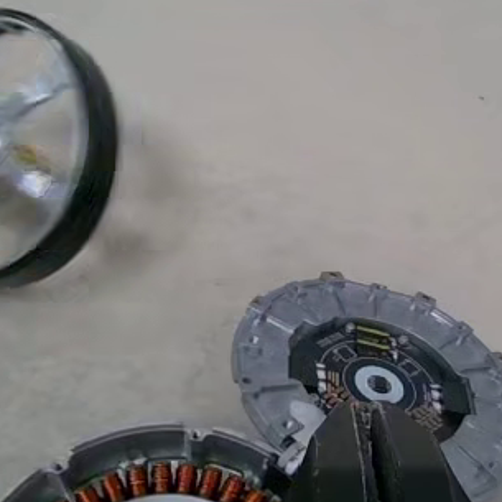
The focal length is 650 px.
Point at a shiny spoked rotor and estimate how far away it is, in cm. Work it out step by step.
Position in the image: (12, 102)
Edges: (1, 283), (6, 10)
Apparent span = √((6 - 1)² + (283 - 10)²) = 273 px
Physical span ≈ 8.9 cm
Depth = focal length × physical span / apparent span = 650 × 8.9 / 273 = 21.2 cm
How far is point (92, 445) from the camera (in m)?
0.157
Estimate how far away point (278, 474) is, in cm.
16.2
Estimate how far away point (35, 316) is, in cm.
20.9
